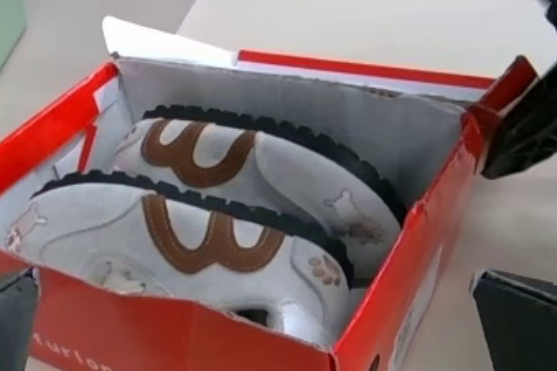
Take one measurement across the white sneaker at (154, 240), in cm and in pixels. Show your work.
Physical span: about 14.5 cm
Endpoints: (28, 207), (348, 292)
Span in the image = sqrt((348 - 28)^2 + (292 - 207)^2) = 331 px
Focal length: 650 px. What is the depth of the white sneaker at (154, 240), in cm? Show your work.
Distance = focal length * physical span / span in the image = 650 * 14.5 / 331 = 28.5 cm
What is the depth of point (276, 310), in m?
0.243
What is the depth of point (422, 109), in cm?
27.7
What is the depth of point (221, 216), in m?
0.272
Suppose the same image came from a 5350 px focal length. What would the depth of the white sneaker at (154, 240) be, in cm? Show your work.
Distance = focal length * physical span / span in the image = 5350 * 14.5 / 331 = 234.4 cm
